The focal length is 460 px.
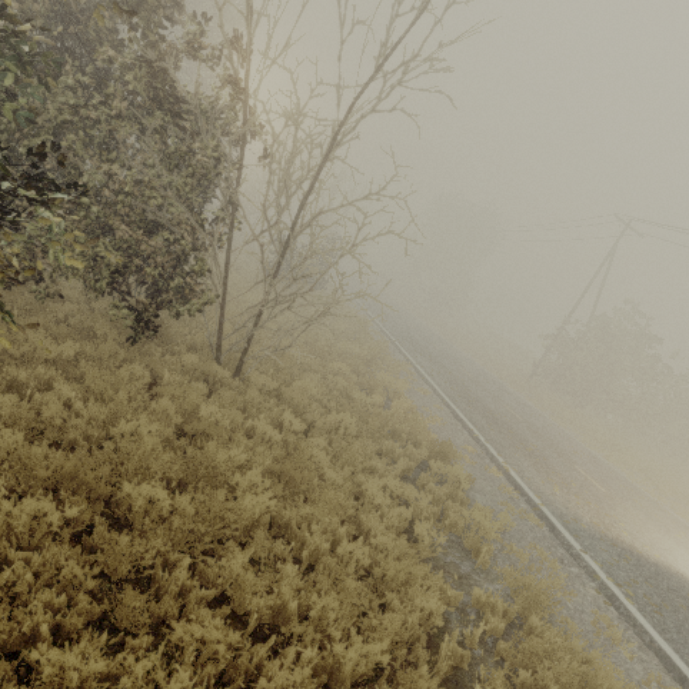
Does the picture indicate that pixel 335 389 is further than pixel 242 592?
Yes

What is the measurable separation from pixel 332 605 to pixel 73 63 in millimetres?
9249

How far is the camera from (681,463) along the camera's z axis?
23.3m

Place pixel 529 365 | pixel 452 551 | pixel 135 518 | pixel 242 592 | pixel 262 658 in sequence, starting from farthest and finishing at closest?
pixel 529 365, pixel 452 551, pixel 135 518, pixel 242 592, pixel 262 658

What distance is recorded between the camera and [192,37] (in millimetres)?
8688

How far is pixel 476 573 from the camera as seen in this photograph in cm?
656

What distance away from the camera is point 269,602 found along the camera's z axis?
434 cm

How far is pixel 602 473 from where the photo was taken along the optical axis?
48.2 ft

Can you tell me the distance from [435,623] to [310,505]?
82.1 inches

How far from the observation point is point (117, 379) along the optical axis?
6902 mm

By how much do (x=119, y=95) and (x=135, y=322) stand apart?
3.61 m

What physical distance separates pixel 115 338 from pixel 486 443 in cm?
975

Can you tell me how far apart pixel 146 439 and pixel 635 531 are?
1121 cm

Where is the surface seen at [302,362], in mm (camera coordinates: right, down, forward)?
(-1149, 555, 12742)

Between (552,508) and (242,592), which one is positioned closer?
(242,592)

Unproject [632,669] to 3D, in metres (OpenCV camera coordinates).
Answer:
(3.97, 4.48, 5.85)

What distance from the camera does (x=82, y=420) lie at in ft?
19.9

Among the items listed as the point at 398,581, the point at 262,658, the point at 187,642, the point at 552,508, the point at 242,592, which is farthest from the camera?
the point at 552,508

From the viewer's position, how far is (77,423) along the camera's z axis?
20.0 ft

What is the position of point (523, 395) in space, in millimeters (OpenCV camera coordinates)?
(10341, 3015, 25841)

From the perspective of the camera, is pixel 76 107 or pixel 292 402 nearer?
pixel 76 107

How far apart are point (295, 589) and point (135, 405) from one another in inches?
137
